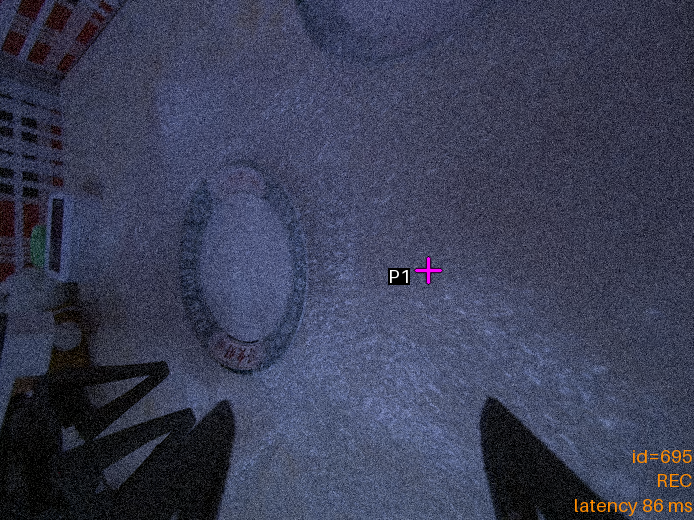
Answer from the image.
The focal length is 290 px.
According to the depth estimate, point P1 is 20.5 centimeters from the camera.
